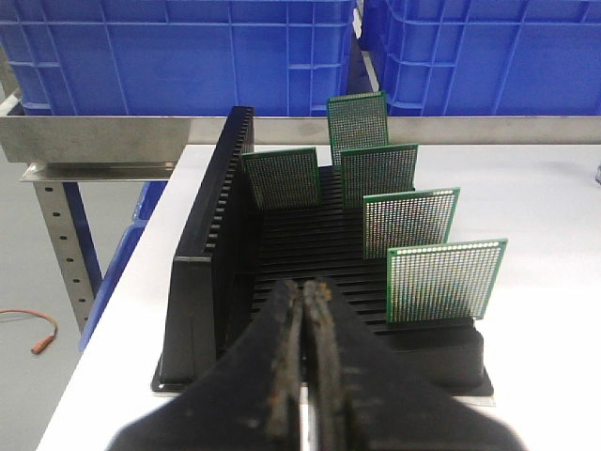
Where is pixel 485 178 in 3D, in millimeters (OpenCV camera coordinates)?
(210, -30, 528)

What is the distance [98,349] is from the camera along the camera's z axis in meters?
0.31

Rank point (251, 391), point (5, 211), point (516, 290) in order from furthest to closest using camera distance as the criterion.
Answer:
point (5, 211)
point (516, 290)
point (251, 391)

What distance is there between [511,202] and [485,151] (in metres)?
0.13

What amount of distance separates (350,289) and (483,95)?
15.17 inches

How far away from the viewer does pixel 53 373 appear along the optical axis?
3.999 feet

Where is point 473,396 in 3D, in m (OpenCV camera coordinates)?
(0.104, 0.116, 0.281)

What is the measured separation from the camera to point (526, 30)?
1.754 feet

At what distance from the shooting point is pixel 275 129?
601mm

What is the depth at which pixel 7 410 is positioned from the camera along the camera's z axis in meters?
1.12

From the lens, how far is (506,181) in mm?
522

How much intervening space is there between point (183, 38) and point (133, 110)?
12.0cm

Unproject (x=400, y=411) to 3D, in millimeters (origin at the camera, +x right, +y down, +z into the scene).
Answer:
(13, 28, 62)

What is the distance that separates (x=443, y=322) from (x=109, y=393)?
210 millimetres

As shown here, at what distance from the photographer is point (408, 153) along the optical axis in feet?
1.18

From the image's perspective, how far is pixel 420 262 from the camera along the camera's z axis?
248mm

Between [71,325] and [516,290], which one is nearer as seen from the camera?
[516,290]

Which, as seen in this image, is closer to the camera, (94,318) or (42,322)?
(94,318)

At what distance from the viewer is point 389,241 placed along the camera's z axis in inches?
13.03

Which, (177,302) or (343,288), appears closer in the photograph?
(177,302)

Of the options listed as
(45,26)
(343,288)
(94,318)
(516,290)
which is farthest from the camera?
(94,318)

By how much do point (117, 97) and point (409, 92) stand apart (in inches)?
14.42

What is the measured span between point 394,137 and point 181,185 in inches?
11.14
